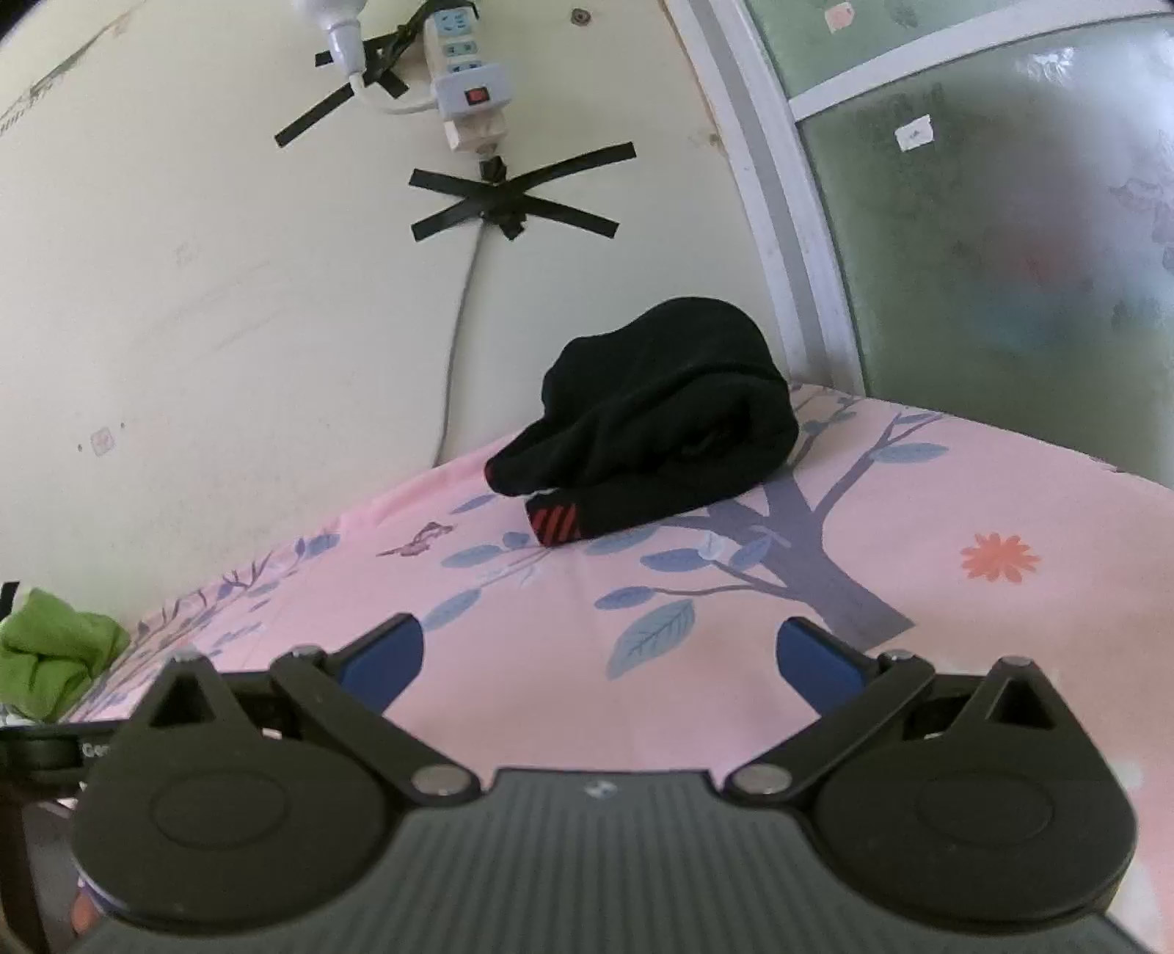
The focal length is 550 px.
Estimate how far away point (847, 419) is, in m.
0.347
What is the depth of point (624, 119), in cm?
47.9
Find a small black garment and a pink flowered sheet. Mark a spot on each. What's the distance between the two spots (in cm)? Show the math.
Small black garment: pixel (666, 415), depth ≈ 28.9 cm
Pink flowered sheet: pixel (963, 544), depth ≈ 18.8 cm
Offset in the image plane ≈ 13.0 cm
Depth offset = 28.9 − 18.8 = 10.1 cm
Distance = √(offset in the image plane² + depth offset²) = √(13.0² + 10.1²) = 16.5 cm
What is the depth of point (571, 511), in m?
0.309
